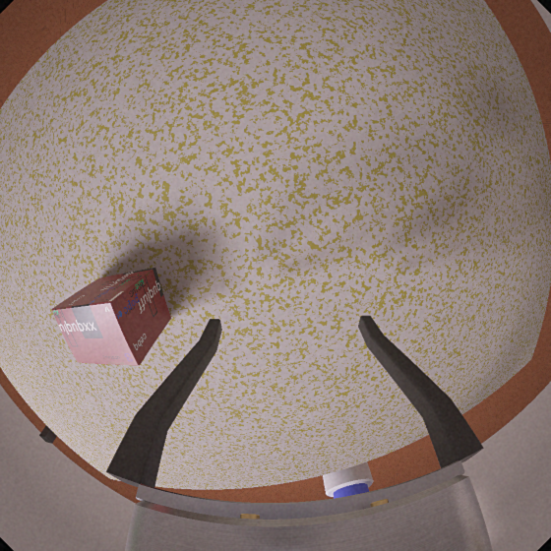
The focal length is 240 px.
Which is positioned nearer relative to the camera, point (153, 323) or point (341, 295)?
point (153, 323)

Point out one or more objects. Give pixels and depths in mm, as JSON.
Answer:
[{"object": "box", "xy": [114, 318], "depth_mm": 109}]

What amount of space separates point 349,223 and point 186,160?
0.400ft

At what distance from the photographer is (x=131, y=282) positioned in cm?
13.4

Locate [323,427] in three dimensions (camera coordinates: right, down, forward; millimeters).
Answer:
(56, 178, 234)

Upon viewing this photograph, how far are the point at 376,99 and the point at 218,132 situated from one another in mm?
116

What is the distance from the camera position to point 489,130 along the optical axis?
128mm

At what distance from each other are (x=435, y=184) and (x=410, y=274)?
77 mm

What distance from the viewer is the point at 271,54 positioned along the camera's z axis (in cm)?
11.5

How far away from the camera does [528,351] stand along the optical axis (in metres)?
0.234

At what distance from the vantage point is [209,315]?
0.588 ft

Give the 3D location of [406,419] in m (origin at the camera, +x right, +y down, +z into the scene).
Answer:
(0.178, 0.195, 0.244)

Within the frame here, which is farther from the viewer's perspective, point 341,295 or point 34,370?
point 34,370

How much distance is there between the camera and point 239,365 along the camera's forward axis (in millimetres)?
197

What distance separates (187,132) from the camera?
0.438ft

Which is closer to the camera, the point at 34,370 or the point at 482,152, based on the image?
the point at 482,152

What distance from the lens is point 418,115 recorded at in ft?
0.427

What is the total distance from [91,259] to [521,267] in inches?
18.16
